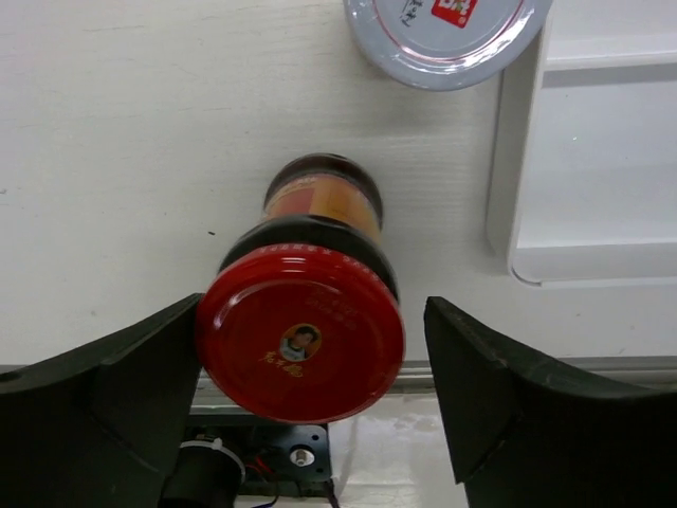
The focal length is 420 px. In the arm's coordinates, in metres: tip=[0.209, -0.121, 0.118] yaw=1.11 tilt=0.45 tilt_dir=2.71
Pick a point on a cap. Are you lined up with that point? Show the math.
Cap: pixel (299, 330)
Going straight down, the gripper lands at: (315, 304)
Offset right in the image: about -0.003 m
Offset up in the image: about 0.009 m (measured in the arm's xy plane; from this camera angle, the point appears below the landing spot)
Image right, in the arm's axes = (cos(yaw), sin(yaw)) = (cos(1.11), sin(1.11)) = (0.445, 0.896)
Image up, in the arm's axes = (-sin(yaw), cos(yaw)) = (-0.896, 0.445)
Move = offset right * image right + offset up * image up = -0.003 * (0.445, 0.896) + 0.009 * (-0.896, 0.445) = (-0.009, 0.001) m
Target = tip + move = (0.209, -0.121) + (-0.009, 0.001) = (0.200, -0.120) m
Length of the move = sqrt((-0.009)^2 + 0.001^2) = 0.009 m
Lined up (within 0.02 m)? 0.009 < 0.02, so yes
